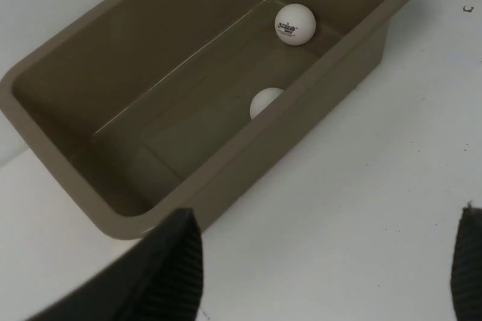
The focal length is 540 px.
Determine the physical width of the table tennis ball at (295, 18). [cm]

about 3.9 cm

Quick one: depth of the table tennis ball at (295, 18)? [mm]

about 510 mm

